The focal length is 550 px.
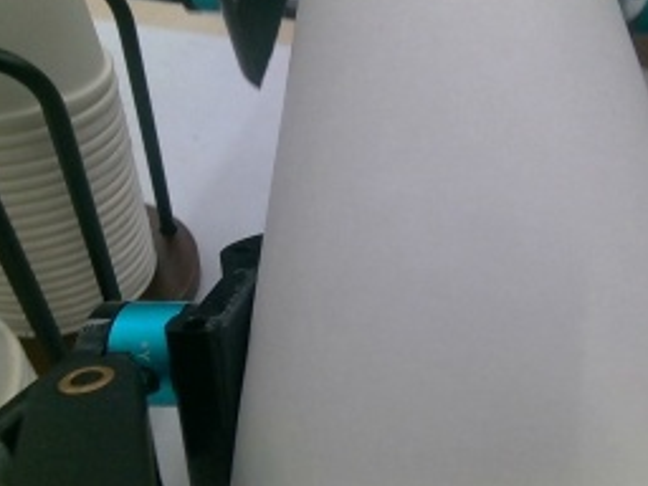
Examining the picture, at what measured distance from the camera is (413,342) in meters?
0.064

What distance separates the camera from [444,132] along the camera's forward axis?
3.00 inches

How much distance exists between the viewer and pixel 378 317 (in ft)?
0.218

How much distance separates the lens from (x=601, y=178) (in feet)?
0.232

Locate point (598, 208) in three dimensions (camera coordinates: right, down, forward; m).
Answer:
(0.036, -0.005, 0.069)

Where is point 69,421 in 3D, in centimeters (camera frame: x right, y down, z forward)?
(-2.9, 2.1, 6.7)

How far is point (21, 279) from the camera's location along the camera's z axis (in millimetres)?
165

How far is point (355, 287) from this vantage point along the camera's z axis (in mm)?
69

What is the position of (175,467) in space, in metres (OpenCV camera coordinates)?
(-0.052, 0.080, 0.201)

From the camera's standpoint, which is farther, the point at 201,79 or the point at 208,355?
the point at 201,79

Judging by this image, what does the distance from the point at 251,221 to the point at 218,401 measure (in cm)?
23.9

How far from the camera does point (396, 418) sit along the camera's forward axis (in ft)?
0.199

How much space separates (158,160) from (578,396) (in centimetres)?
22.8

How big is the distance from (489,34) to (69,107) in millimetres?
137

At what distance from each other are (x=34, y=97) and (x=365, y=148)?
126 millimetres

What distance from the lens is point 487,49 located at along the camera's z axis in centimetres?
8.2

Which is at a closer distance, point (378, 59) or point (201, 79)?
point (378, 59)

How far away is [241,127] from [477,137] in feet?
1.084

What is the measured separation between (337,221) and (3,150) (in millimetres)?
136

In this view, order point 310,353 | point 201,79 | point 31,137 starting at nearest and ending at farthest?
point 310,353, point 31,137, point 201,79

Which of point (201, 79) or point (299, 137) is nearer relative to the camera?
point (299, 137)

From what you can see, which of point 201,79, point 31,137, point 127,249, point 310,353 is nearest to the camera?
point 310,353

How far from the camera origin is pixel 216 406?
0.078 m
